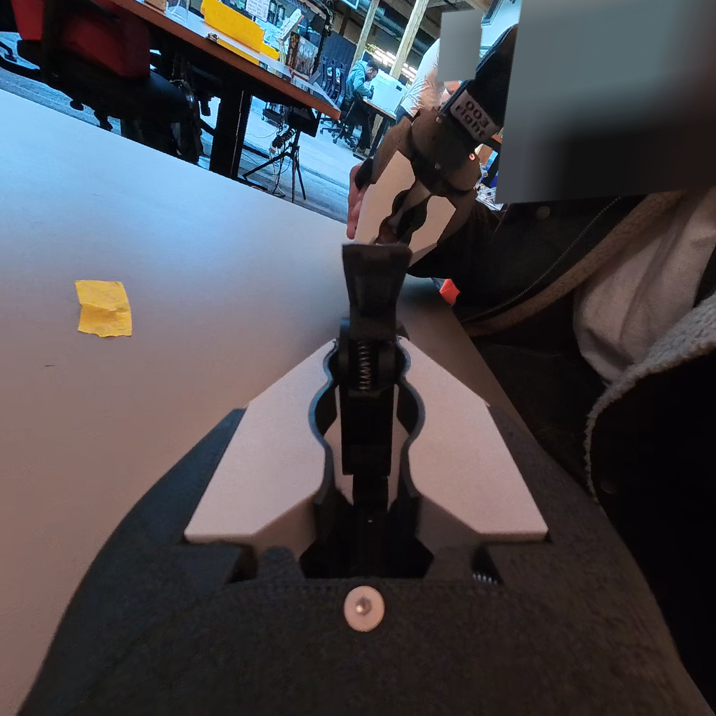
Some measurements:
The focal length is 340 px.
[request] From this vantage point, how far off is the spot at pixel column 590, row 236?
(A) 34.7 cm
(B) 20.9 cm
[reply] (A) 34.7 cm
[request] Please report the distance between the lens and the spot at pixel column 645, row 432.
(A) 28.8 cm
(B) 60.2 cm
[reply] (A) 28.8 cm
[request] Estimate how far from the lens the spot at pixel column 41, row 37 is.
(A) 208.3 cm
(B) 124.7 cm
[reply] (B) 124.7 cm
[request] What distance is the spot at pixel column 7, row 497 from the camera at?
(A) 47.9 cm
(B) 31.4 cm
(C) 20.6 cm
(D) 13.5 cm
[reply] (D) 13.5 cm
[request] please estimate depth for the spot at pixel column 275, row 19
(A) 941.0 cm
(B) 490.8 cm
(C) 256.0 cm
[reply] (B) 490.8 cm
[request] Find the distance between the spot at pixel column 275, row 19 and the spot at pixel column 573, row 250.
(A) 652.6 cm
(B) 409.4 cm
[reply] (A) 652.6 cm
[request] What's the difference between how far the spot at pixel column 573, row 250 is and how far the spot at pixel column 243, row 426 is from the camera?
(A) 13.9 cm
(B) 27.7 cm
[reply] (B) 27.7 cm
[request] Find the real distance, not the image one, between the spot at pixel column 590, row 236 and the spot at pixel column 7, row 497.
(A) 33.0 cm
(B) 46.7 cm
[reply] (B) 46.7 cm
